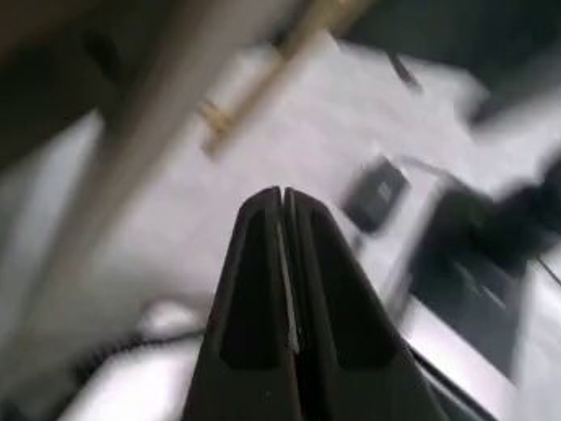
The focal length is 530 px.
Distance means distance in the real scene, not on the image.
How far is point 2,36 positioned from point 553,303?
54.46 inches

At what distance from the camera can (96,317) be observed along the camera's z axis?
0.78 metres

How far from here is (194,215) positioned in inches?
37.62

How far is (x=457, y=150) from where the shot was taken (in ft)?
5.30

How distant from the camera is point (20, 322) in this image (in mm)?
711

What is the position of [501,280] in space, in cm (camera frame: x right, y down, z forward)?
(22.5, 7.2, 55.6)

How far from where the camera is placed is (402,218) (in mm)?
1321

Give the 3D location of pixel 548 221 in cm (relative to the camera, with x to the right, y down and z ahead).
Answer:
(25.2, 1.1, 51.7)

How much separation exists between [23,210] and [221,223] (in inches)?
13.80

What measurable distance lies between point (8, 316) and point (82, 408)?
29.0 cm

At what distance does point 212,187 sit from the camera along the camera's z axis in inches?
39.68

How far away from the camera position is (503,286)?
55.2cm

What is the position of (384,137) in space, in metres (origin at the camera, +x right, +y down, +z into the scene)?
(0.268, -0.191, 1.419)

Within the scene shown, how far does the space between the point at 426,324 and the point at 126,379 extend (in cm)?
29.7

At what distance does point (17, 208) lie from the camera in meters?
0.78

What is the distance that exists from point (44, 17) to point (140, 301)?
1.624 ft

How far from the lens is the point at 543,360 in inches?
48.90
